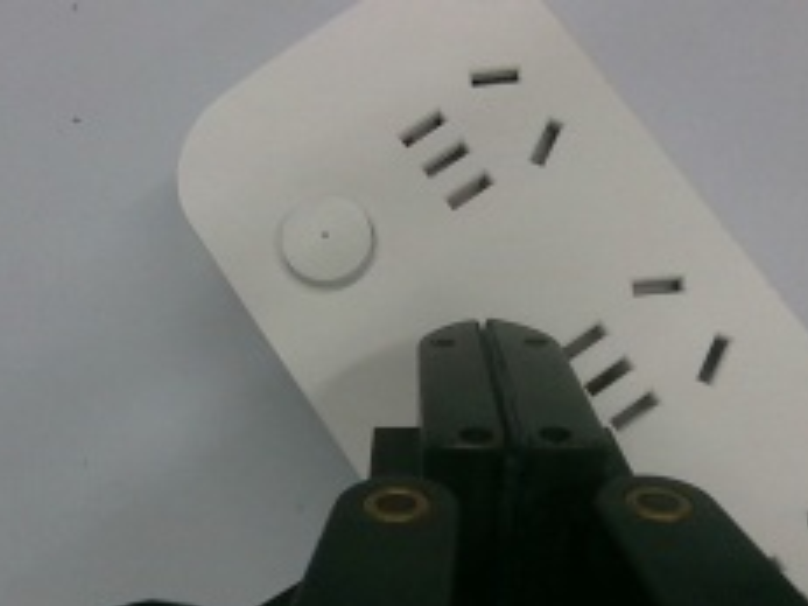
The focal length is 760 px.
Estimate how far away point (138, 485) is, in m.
0.15
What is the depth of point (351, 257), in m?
0.12
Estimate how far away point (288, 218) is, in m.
0.12
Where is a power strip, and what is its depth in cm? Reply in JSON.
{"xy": [428, 183], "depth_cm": 11.9}
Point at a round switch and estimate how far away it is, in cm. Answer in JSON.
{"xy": [327, 236], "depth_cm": 11.6}
